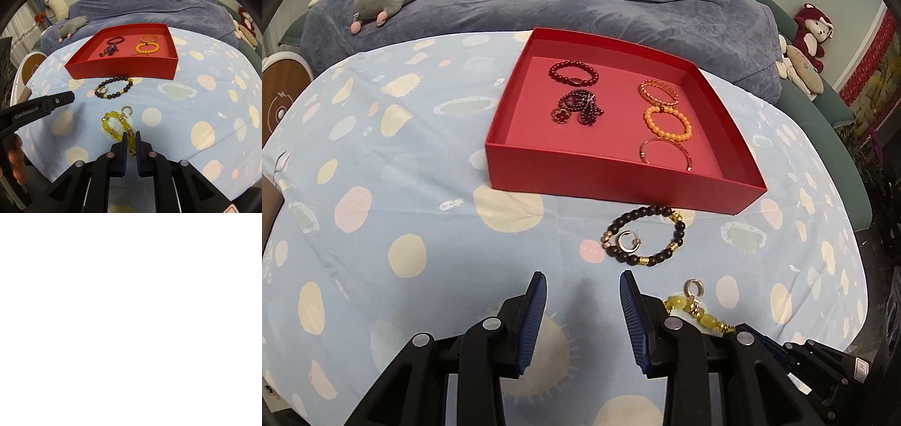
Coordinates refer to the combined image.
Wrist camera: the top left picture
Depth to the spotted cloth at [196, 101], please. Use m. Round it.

0.15 metres

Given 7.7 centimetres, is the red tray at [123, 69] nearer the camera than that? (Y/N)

N

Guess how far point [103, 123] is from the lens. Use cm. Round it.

16 centimetres

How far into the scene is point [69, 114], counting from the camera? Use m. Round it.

0.18 metres

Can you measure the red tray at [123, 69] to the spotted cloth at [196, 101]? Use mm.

145 millimetres

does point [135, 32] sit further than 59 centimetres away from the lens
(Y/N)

N

